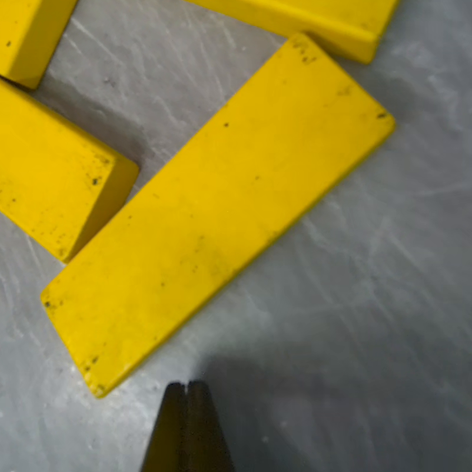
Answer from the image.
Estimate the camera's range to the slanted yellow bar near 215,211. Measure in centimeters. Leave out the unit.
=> 9.2
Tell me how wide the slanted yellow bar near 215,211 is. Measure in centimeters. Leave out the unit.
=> 3.0
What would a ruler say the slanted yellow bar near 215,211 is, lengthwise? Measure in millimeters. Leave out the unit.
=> 90
